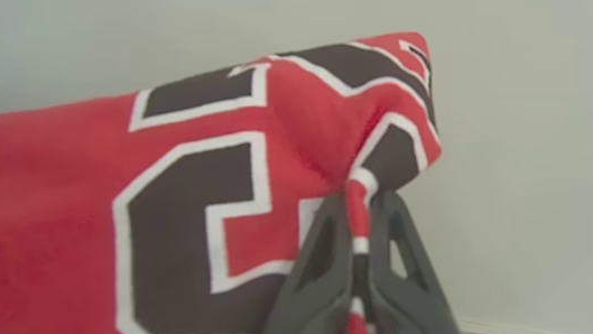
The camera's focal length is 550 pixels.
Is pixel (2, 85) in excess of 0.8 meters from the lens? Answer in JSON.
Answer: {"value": false}
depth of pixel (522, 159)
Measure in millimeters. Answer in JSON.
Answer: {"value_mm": 421}
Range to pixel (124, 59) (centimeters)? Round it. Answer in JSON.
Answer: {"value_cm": 36}
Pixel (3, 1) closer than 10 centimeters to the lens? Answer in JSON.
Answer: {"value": false}
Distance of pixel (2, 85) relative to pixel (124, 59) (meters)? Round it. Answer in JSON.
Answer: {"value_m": 0.08}
